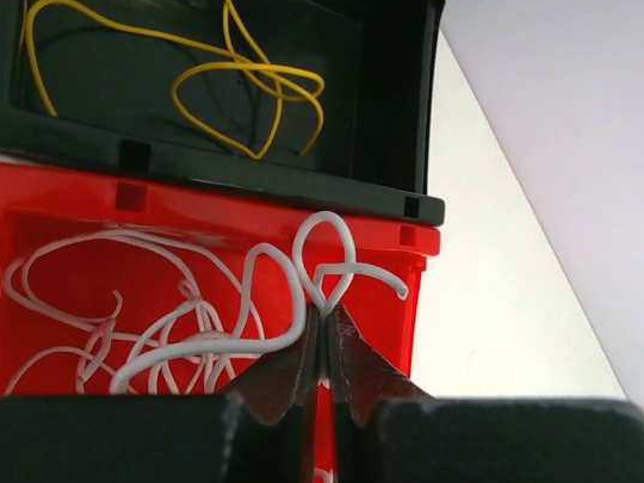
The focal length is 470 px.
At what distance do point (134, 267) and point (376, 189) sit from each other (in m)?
0.096

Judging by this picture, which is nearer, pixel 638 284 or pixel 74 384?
pixel 74 384

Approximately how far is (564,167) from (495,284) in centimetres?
8.5

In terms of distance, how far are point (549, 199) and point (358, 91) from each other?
164mm

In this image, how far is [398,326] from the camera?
20.5 cm

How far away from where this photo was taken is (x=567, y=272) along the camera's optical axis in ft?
1.160

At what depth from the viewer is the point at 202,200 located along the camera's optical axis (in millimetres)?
118

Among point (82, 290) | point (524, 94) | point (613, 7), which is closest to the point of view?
point (82, 290)

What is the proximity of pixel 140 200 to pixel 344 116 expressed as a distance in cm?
14.9

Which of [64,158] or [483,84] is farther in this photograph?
[483,84]

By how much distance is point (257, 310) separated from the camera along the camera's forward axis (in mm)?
205

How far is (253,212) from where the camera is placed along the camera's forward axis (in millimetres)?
127

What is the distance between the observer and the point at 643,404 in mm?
404

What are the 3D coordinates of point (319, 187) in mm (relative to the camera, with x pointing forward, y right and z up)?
(136, -1, 15)

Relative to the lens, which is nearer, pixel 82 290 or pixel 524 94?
pixel 82 290

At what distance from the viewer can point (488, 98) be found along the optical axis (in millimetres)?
293

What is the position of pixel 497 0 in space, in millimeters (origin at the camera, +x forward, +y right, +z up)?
(248, 93, 127)

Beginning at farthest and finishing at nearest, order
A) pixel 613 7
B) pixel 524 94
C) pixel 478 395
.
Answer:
pixel 478 395 → pixel 524 94 → pixel 613 7

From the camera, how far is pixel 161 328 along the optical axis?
182 millimetres

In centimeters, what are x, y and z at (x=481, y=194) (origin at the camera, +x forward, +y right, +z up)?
(30.2, 10.3, 3.0)

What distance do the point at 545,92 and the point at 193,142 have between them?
199 millimetres

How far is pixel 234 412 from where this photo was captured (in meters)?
0.033

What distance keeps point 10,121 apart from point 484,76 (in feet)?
0.856
